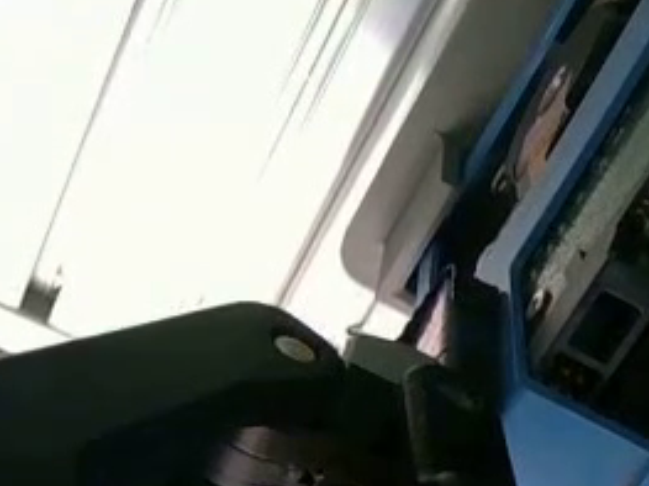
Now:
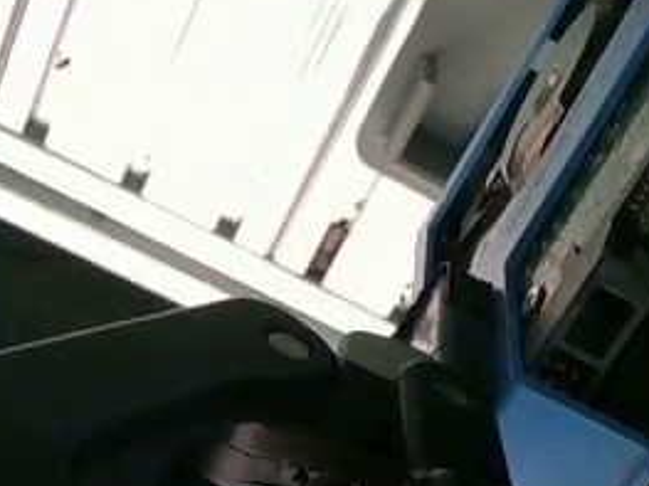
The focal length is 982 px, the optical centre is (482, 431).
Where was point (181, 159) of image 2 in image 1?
[102, 273]
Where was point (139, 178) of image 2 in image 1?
[46, 296]
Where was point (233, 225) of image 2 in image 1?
hidden
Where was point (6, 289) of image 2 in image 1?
out of view
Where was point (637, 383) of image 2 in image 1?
moved
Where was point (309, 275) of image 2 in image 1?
hidden
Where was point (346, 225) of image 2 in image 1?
hidden
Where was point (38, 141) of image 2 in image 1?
out of view
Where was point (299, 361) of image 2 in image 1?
on the gripper
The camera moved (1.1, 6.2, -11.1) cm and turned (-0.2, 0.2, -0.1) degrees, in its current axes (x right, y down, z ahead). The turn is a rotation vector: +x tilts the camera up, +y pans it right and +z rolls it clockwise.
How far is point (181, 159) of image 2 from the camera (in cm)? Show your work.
Same point in image 1: (102, 273)
Lens distortion: small
Corrected for the turn = (102, 273) rotated by (0.2, -0.2, 0.1) degrees = (98, 269)
Disparity in y = 269 − 159 = 110 px
Pixels from centre = 269 − 431 = -162 px
Depth = (focal length × move down − pixels from centre × move ahead) ÷ disparity = (982 × 6.2 − (-162) × (-11.1)) ÷ 110 = (6088.4 − 1798.2) ÷ 110 = 4290.2 ÷ 110 = 39.0 cm
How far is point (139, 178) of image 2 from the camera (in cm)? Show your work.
Same point in image 1: (46, 296)
Lens distortion: small
Corrected for the turn = (46, 296) rotated by (0.2, -0.2, 0.1) degrees = (42, 292)
Disparity in y = 292 − 178 = 114 px
Pixels from centre = 292 − 431 = -139 px
Depth = (focal length × move down − pixels from centre × move ahead) ÷ disparity = (982 × 6.2 − (-139) × (-11.1)) ÷ 114 = (6088.4 − 1542.9) ÷ 114 = 4545.5 ÷ 114 = 39.9 cm
